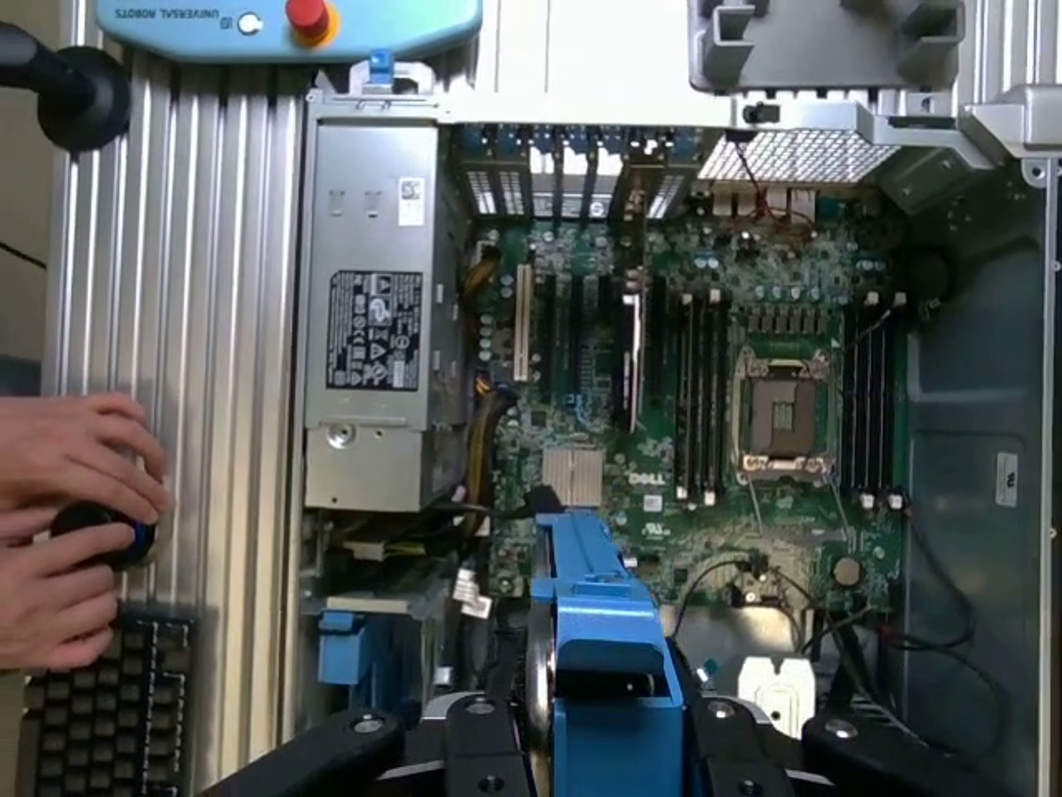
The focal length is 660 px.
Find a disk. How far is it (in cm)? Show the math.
Position in the image: (596, 613)
Edges: (555, 660), (667, 648)
Span in the image = √((667 - 555)² + (660 - 648)²) = 113 px
Physical span ≈ 1.8 cm
Distance from the camera = focal length × physical span / span in the image = 660 × 1.8 / 113 = 10.5 cm
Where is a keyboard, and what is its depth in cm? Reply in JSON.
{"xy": [98, 714], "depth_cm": 49.3}
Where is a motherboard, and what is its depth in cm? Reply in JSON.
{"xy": [729, 381], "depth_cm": 49.1}
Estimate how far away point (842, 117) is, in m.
0.342
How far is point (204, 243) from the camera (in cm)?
53.2
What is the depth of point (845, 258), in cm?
49.3
